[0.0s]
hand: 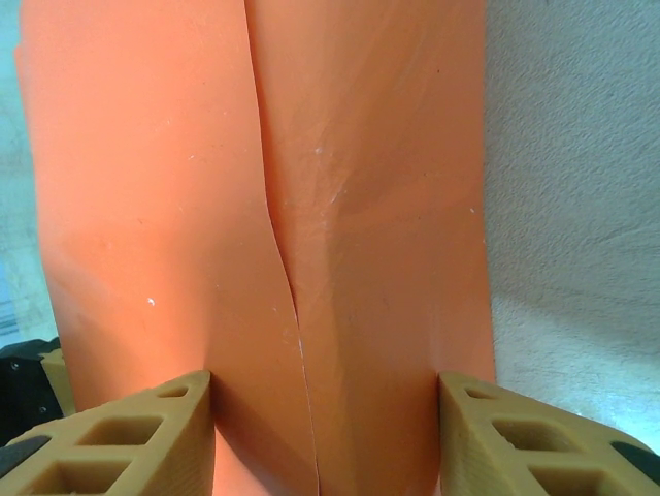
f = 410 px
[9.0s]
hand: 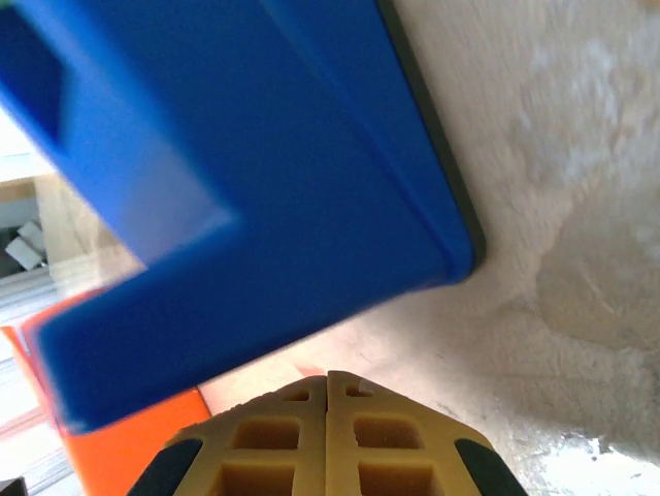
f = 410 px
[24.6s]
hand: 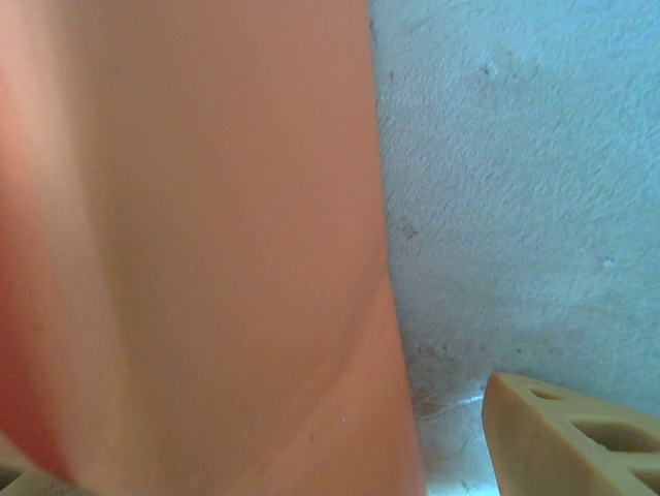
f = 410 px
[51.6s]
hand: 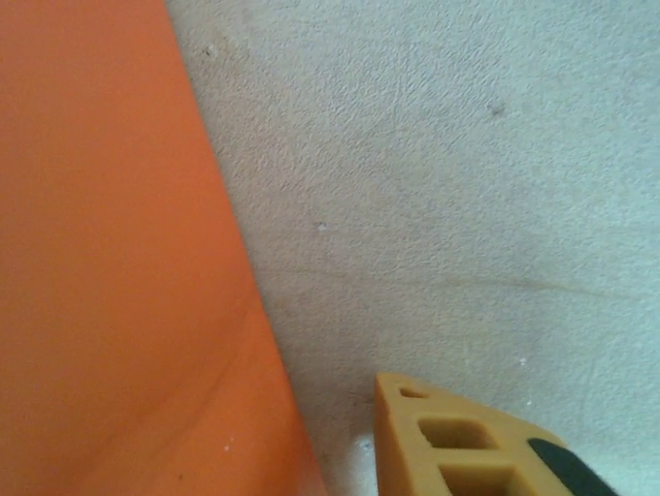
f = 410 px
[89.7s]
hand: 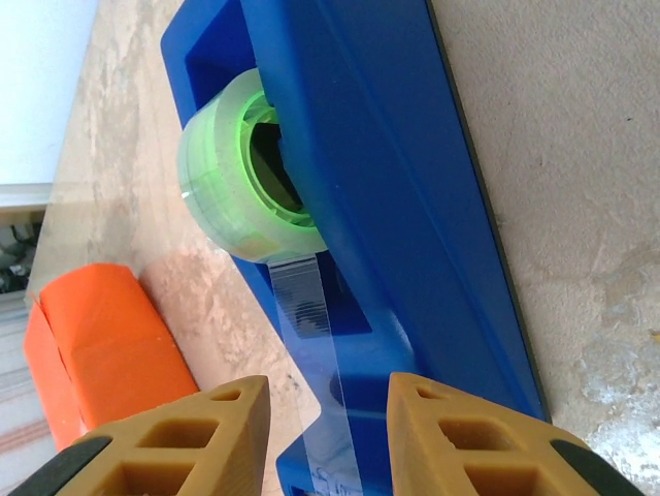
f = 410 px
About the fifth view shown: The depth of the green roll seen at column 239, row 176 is 0.090 m.
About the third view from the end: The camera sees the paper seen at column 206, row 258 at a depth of 0.093 m.
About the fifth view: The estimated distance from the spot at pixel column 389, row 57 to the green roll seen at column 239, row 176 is 0.051 m.
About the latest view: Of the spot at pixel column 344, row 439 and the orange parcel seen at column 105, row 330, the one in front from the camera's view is the spot at pixel column 344, row 439.
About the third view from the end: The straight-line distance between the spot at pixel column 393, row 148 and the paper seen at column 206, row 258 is 0.049 m.
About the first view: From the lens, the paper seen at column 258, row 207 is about 0.080 m away.
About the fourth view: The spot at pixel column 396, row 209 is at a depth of 0.086 m.
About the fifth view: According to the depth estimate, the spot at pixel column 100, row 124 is 0.360 m from the camera.
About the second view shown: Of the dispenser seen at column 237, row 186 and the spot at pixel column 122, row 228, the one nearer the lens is the dispenser seen at column 237, row 186.
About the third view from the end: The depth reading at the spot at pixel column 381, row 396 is 0.099 m.
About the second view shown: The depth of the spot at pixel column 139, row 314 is 0.044 m.
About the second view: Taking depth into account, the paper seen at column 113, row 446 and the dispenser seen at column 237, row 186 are 0.230 m apart.
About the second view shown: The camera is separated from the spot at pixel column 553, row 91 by 0.059 m.
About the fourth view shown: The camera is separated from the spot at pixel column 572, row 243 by 0.082 m.
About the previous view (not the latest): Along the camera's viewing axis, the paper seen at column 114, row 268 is 0.070 m out.
